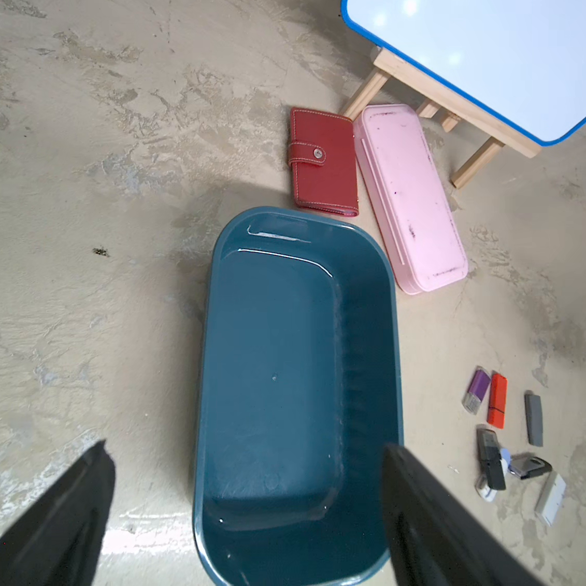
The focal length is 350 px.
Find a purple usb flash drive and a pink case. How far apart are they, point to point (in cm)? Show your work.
Purple usb flash drive: at (479, 384), depth ≈ 40.0 cm
Pink case: at (427, 256), depth ≈ 37.1 cm
Offset in the image plane ≈ 15.5 cm
Depth offset = 40.0 - 37.1 = 2.9 cm
Total distance = √(offset in the image plane² + depth offset²) = √(15.5² + 2.9²) = 15.8 cm
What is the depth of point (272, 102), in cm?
37.7
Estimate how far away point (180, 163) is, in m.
0.32
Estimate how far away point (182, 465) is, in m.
0.27
